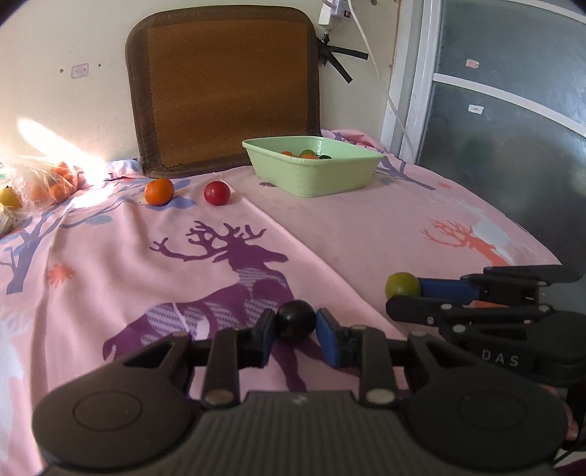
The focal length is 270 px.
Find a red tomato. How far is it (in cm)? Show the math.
Location: (216, 192)
Opposite edges: (203, 193), (230, 193)
Size in pixels = 230 - 203 = 27 px
True size ~ 3.0 cm
Distance = focal length * true size / size in pixels = 270 * 3.0 / 27 = 30.0 cm
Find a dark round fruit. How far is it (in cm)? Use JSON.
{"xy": [296, 316], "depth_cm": 14.3}
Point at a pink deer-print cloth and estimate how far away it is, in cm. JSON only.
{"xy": [104, 273], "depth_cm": 18.1}
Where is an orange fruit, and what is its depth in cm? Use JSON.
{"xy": [159, 190], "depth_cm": 28.5}
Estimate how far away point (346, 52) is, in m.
0.52
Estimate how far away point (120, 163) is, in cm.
38.8
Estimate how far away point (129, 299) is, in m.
0.16
